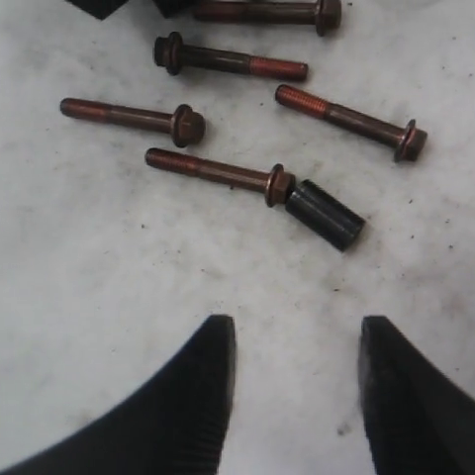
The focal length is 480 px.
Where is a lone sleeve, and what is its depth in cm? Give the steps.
Location: (325, 214)
Edge pixels: (292, 192), (357, 239)
Size in the image = √((357 - 292)² + (239 - 192)²) = 80 px
Physical size ≈ 3.6 cm
Distance = focal length · physical size / size in the image = 480 · 3.6 / 80 = 21.6 cm
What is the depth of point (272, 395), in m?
0.221
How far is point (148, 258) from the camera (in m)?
0.236
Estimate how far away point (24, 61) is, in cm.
25.8
